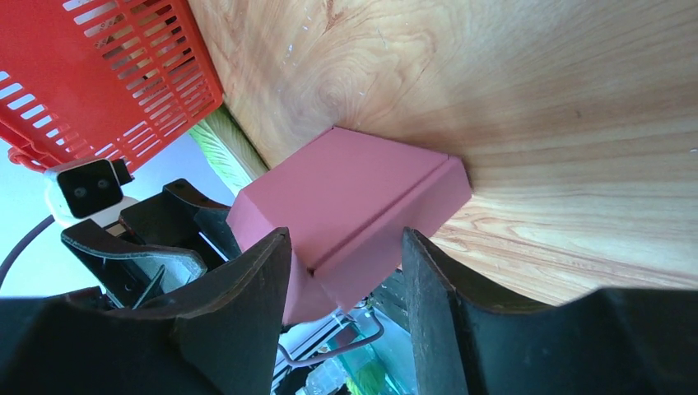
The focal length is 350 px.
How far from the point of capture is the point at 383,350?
737 millimetres

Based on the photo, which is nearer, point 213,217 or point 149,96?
point 213,217

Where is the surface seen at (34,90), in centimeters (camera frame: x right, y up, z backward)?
(-30.6, 10.3, -34.3)

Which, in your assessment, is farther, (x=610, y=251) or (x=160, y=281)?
(x=160, y=281)

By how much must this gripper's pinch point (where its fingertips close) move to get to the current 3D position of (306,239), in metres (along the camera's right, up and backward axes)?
(-0.011, -0.001, -0.005)

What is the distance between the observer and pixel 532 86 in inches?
4.32

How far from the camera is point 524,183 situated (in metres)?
0.137

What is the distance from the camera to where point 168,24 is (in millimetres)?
405

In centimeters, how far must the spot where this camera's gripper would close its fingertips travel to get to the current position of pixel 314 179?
5.5

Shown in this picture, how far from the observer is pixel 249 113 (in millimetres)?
489

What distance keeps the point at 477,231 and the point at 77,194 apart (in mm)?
303

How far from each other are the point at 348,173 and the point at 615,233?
11.6cm

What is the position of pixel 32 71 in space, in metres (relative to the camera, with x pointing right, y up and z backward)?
(-0.296, 0.118, -0.331)

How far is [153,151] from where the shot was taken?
51.6 centimetres

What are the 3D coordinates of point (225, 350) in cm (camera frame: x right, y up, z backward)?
(-2.5, -3.2, -7.2)

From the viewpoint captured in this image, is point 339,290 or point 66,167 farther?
point 66,167

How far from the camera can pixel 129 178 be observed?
31.8 centimetres

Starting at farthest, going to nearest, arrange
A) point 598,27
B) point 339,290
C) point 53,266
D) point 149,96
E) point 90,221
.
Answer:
1. point 53,266
2. point 149,96
3. point 90,221
4. point 339,290
5. point 598,27

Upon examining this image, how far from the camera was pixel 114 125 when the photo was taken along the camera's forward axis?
437mm

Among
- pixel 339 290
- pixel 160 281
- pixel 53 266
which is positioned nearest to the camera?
pixel 339 290

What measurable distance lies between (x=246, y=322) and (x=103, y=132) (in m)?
0.454

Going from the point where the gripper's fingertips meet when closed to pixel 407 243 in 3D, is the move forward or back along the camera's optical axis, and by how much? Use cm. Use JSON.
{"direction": "back", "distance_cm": 2.1}

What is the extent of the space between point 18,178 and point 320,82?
720 millimetres

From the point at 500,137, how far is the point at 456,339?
3.47 inches

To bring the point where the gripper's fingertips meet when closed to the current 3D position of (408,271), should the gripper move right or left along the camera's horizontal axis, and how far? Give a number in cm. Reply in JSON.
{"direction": "right", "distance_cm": 2.9}

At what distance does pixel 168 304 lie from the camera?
7.2 centimetres

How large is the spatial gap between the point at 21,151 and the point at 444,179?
0.433 metres
